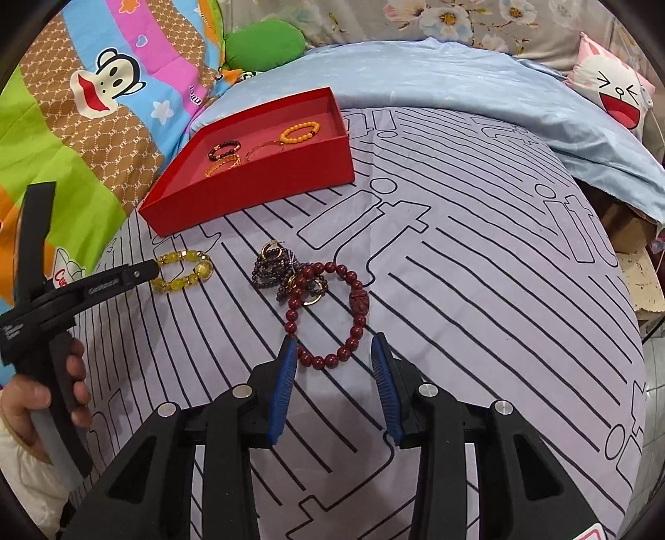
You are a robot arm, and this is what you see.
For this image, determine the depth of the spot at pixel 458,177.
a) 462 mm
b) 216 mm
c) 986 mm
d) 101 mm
b
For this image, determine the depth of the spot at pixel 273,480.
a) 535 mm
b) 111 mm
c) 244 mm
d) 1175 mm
b
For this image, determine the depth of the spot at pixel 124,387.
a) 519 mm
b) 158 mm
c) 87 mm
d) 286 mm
b
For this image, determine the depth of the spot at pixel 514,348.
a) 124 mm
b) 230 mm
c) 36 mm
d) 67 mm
a
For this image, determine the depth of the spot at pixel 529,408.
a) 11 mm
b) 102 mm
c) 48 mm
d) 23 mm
b
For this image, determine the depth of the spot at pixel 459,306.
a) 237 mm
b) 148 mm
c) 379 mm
b
